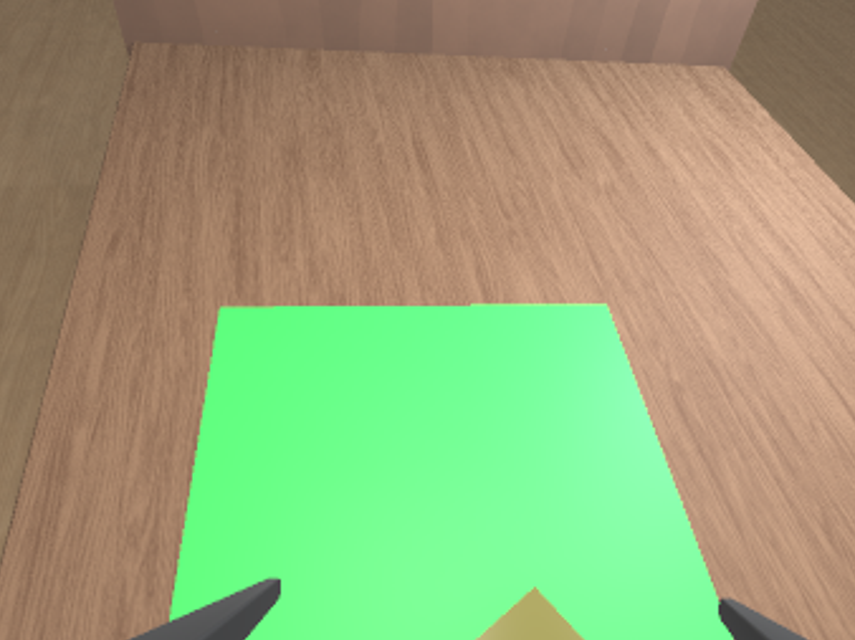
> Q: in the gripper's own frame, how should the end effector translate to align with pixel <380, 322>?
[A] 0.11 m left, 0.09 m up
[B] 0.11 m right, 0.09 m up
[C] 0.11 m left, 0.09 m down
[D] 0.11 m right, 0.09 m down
A
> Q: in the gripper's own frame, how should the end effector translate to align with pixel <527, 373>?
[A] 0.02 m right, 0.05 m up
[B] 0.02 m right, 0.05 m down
A
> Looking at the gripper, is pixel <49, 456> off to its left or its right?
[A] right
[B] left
B
